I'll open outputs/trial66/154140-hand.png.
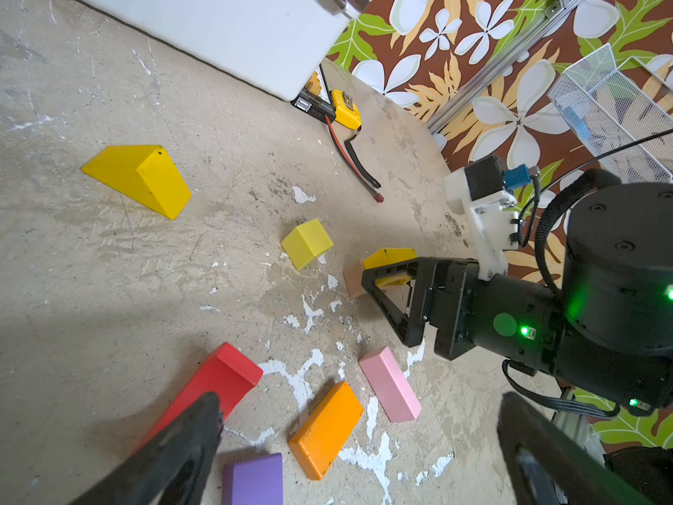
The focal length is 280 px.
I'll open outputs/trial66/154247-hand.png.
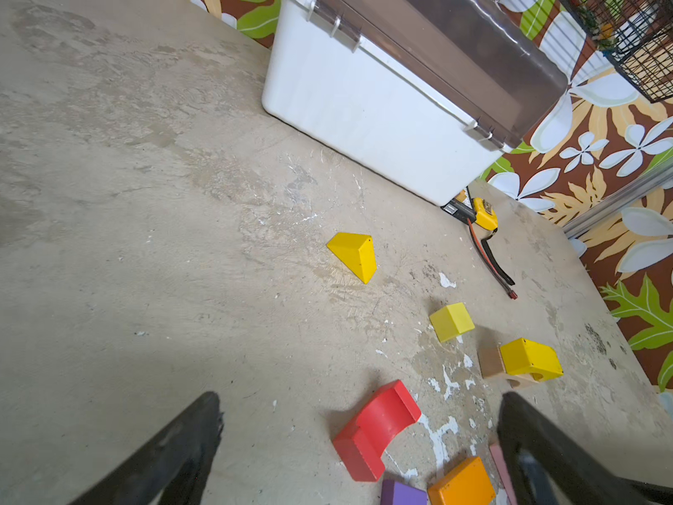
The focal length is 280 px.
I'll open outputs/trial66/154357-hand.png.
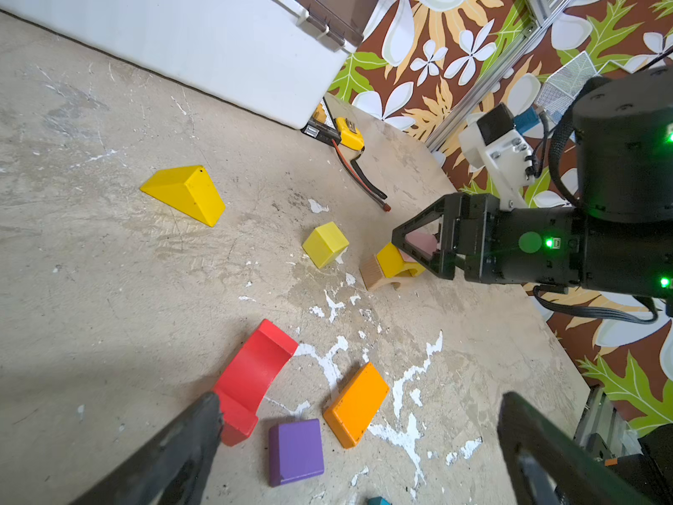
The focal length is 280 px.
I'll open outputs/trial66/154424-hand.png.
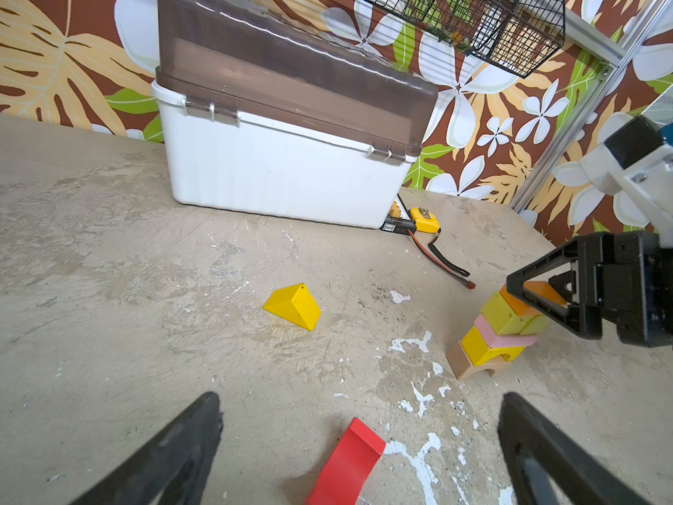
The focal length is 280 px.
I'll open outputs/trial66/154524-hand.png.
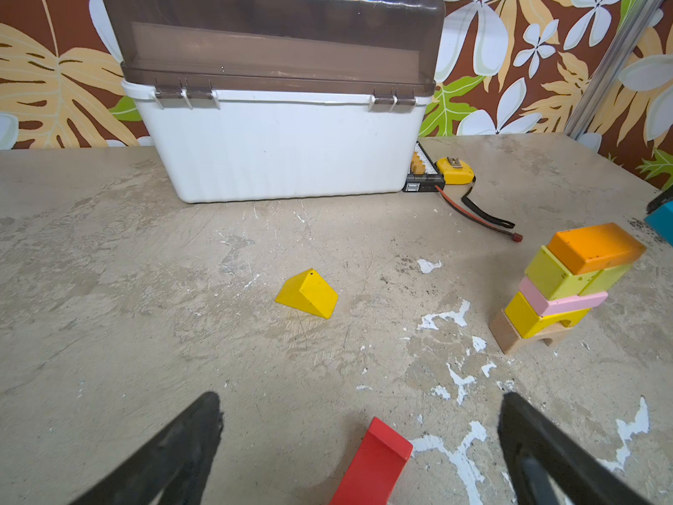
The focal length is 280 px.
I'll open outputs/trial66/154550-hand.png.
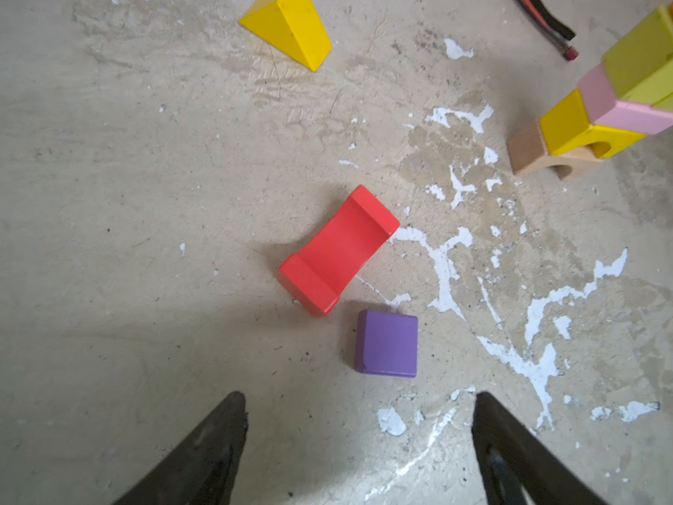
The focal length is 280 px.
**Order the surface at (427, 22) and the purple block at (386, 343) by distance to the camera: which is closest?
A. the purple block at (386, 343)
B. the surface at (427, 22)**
A

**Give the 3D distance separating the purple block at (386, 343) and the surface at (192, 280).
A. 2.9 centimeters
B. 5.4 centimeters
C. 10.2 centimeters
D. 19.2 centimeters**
C

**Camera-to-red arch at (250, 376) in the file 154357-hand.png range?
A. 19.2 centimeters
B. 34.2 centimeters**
A

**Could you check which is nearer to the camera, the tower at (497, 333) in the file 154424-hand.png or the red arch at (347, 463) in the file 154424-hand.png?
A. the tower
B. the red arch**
B

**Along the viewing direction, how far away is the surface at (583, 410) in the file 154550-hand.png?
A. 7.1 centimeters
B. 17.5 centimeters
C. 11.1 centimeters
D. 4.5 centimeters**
B

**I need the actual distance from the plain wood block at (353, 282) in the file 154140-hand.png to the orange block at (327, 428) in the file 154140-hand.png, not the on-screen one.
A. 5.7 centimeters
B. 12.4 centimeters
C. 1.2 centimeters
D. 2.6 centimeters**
B

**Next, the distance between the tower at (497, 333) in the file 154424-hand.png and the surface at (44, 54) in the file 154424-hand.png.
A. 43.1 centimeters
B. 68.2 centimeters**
B

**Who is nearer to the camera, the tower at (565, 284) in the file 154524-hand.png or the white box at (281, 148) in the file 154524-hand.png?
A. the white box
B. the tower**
B

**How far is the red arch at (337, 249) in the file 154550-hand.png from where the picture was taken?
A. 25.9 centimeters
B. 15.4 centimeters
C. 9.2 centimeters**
B

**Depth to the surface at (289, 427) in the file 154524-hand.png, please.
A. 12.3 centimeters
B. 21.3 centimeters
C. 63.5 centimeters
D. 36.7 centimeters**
B

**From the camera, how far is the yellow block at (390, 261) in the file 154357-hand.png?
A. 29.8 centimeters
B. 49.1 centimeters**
A

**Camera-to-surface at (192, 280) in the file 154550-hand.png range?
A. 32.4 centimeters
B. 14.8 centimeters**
B

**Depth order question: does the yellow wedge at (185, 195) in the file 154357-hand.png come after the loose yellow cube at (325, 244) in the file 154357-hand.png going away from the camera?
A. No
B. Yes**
A

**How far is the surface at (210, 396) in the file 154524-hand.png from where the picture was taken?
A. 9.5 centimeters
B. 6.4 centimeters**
A

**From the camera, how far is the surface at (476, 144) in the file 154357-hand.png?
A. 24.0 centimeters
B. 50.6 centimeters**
A

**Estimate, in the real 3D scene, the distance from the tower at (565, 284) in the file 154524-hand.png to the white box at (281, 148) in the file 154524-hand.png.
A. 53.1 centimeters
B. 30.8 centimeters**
B

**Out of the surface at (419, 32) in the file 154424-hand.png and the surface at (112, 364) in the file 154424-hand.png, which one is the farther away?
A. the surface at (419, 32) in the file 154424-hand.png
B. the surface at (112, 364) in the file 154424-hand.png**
A

